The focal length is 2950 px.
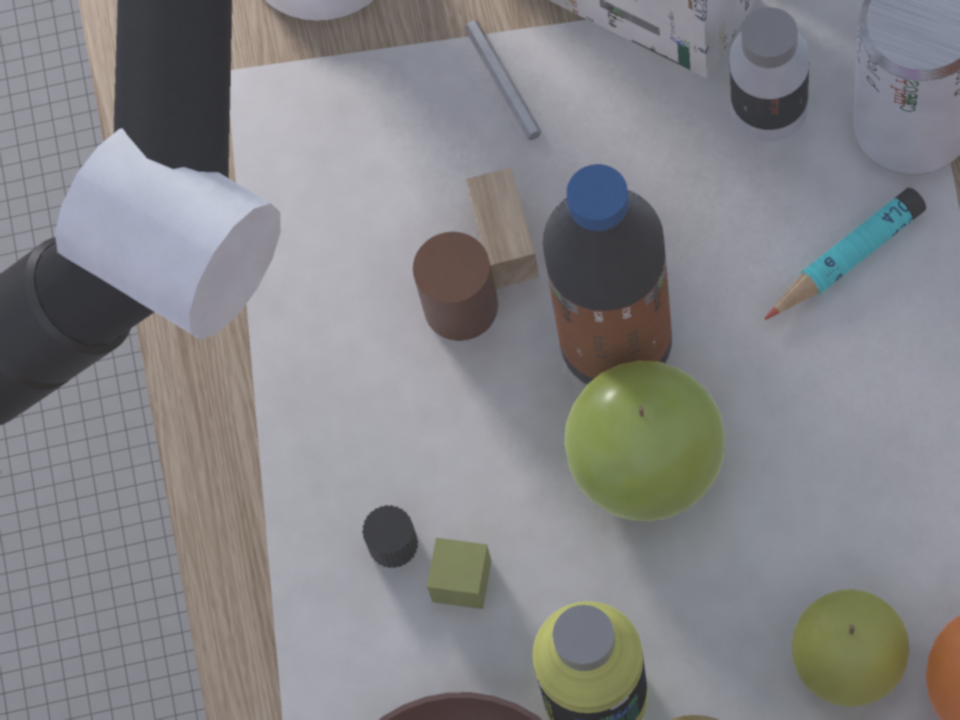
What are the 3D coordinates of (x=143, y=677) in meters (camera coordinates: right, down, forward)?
(-0.261, 0.246, 2.287)

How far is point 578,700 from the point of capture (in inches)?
57.23

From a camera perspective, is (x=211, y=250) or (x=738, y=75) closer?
(x=211, y=250)

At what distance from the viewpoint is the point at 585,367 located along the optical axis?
1.58 metres

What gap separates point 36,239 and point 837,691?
1.13m

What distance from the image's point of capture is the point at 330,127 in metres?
1.68

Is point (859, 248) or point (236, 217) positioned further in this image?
point (859, 248)

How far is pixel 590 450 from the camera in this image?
1517 millimetres

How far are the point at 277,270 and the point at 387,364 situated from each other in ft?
0.28

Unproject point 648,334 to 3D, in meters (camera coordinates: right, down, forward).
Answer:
(0.088, -0.013, 1.542)

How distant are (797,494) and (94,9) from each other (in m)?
0.50

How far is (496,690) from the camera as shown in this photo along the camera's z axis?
60.76 inches

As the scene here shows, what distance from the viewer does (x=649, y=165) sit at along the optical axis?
1.65 metres

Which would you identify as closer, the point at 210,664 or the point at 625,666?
the point at 625,666

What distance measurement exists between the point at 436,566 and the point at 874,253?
0.30m

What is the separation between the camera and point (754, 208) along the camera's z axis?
1632 mm

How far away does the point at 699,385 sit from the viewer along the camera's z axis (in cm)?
153.6
